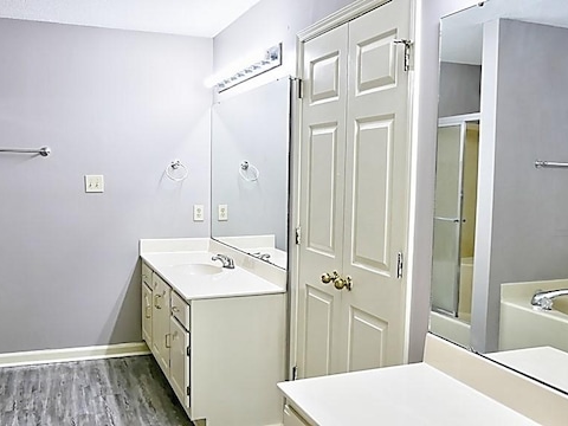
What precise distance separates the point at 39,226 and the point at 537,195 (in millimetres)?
3364

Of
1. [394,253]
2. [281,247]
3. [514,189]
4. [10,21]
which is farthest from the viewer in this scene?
[10,21]

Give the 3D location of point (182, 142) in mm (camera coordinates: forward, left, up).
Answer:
(4261, 754, 524)

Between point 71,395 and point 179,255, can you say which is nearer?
point 71,395

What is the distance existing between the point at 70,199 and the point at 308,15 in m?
2.20

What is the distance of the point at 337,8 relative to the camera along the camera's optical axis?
2.50 metres

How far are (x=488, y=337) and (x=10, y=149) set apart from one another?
332 cm

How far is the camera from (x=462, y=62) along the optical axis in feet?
5.82

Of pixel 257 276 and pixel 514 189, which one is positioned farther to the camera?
pixel 257 276

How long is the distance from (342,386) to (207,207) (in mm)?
2853

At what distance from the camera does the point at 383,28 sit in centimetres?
215

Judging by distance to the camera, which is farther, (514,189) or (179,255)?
(179,255)

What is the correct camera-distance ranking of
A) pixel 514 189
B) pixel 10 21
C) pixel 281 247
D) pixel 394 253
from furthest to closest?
1. pixel 10 21
2. pixel 281 247
3. pixel 394 253
4. pixel 514 189

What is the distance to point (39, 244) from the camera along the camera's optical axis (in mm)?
3952

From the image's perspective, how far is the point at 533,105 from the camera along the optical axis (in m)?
1.55

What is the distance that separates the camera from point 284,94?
3.00 m

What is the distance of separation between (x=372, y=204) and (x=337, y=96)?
546mm

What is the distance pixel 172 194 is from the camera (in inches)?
168

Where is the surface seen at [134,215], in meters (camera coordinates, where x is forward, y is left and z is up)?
(4.17, 1.09, -0.02)

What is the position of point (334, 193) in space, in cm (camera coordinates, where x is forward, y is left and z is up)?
(256, -22, 9)

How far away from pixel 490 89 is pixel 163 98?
116 inches

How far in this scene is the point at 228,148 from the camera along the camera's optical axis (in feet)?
12.9

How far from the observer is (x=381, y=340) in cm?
221
